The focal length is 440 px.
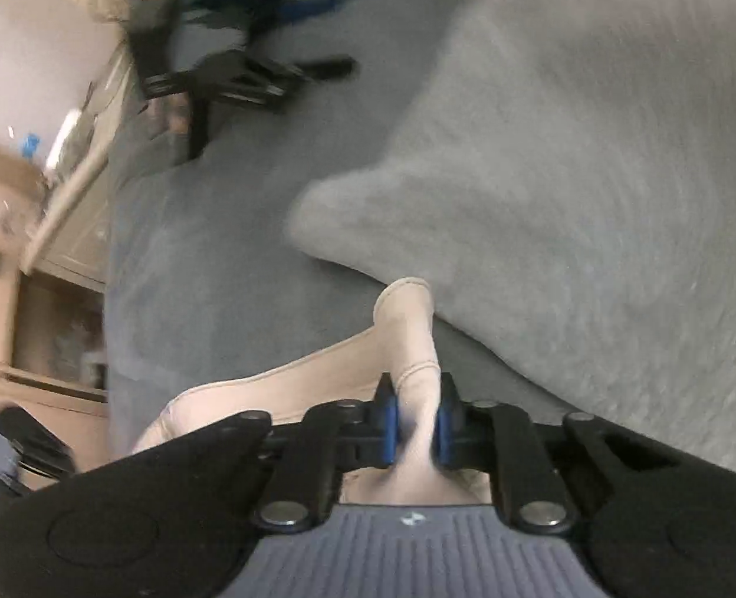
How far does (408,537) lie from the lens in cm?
5.7

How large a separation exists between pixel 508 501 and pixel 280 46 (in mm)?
452

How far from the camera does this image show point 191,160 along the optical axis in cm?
41.2

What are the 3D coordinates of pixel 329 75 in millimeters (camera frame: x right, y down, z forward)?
(-35, -179, 321)

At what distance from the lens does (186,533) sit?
5.4cm

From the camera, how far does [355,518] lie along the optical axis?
62mm

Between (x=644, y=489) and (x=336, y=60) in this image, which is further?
(x=336, y=60)

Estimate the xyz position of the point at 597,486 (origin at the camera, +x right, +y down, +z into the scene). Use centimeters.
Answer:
(3.9, 3.3, 6.4)

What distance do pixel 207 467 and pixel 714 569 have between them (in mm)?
83

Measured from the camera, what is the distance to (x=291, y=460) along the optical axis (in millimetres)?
75

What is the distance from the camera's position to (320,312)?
0.830 ft

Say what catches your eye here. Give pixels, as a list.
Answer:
- pale grey fleece (640,181)

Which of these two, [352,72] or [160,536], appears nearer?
[160,536]

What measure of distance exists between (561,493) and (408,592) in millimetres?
31

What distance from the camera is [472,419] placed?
0.10m

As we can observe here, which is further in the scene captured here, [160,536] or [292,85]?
[292,85]

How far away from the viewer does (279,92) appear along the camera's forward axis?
0.34 m

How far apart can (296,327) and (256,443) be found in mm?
179
